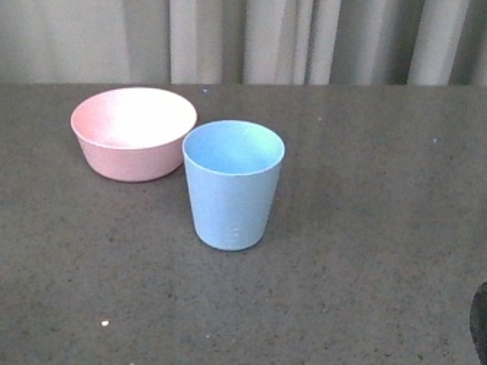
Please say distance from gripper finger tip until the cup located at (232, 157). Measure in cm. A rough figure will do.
38 centimetres.
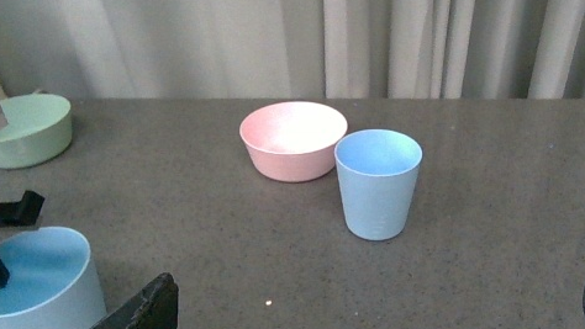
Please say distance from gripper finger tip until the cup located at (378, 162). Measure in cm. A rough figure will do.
38 centimetres.
